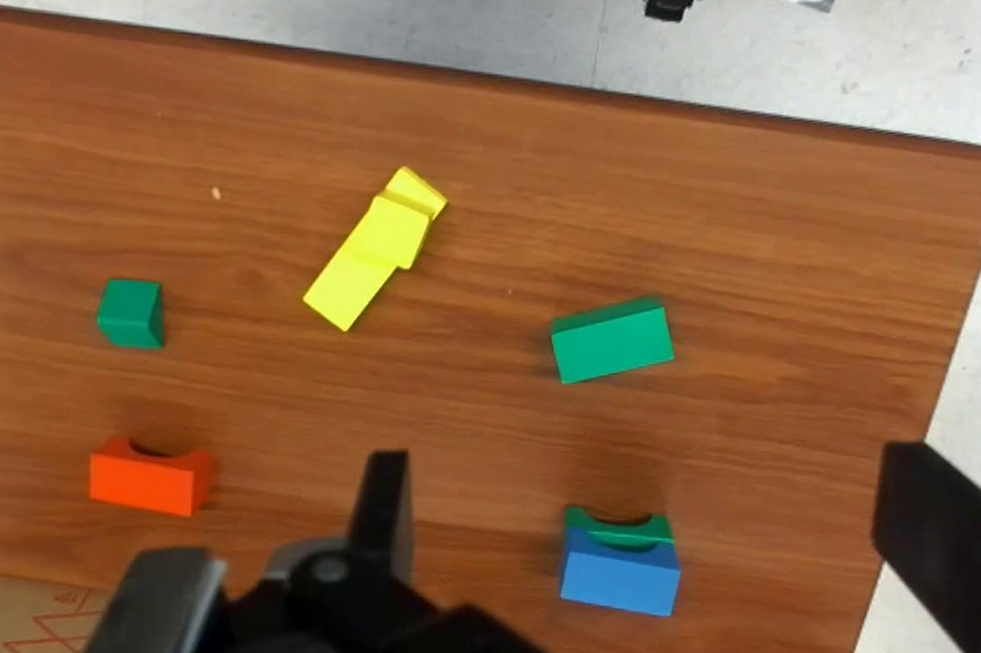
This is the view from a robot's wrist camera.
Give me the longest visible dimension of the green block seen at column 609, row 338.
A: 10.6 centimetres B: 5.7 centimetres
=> B: 5.7 centimetres
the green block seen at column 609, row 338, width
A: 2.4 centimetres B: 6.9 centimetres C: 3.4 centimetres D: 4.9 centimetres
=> C: 3.4 centimetres
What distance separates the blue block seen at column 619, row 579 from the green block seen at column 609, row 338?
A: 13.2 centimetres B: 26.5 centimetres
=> A: 13.2 centimetres
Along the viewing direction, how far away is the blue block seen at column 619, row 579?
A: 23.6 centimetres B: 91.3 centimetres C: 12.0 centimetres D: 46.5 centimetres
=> D: 46.5 centimetres
